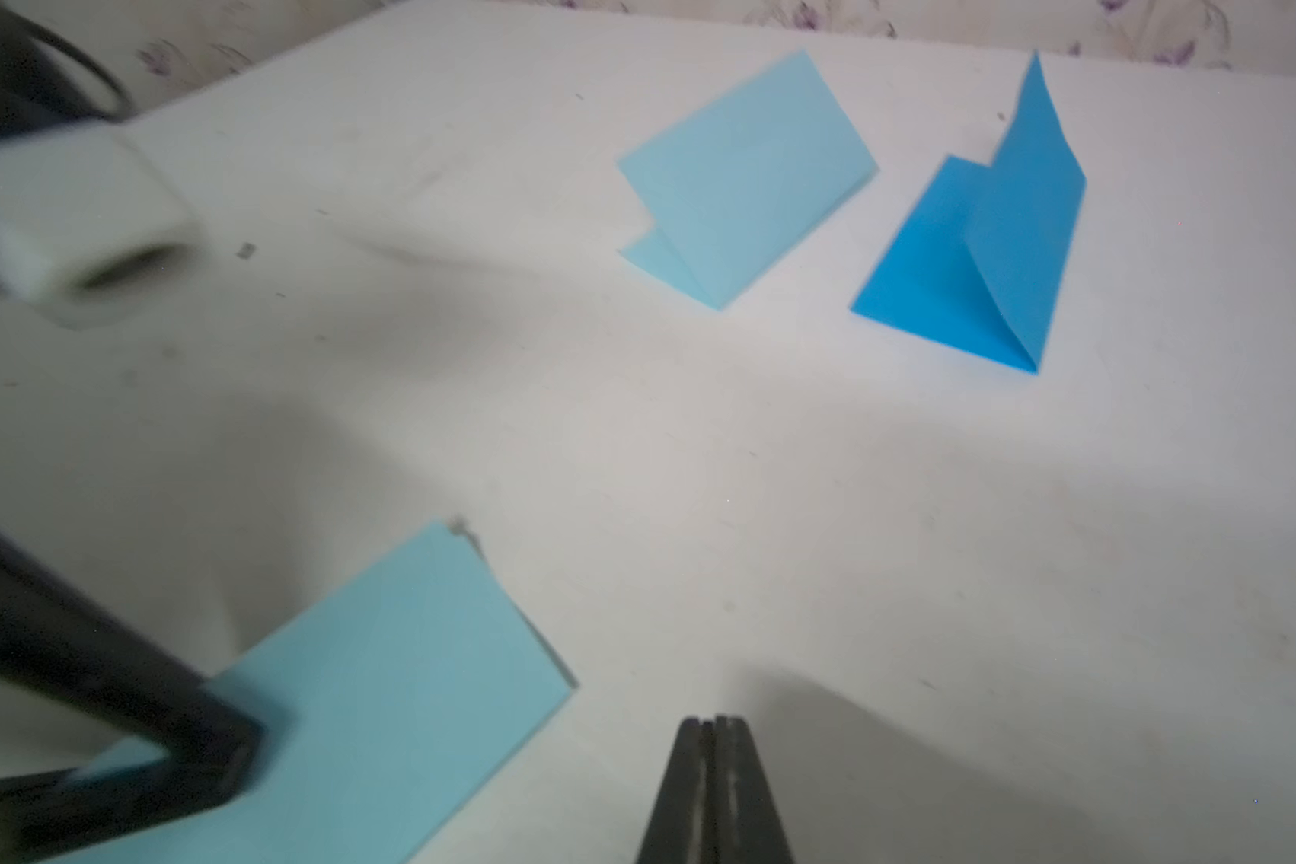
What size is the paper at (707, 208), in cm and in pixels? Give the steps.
True size ≈ 12.0 cm
Endpoints: (629, 260), (847, 118)
Apparent size = √((847 - 629)² + (260 - 118)²) = 260 px
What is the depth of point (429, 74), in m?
0.38
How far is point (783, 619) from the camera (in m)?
0.13
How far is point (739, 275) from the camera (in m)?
0.20
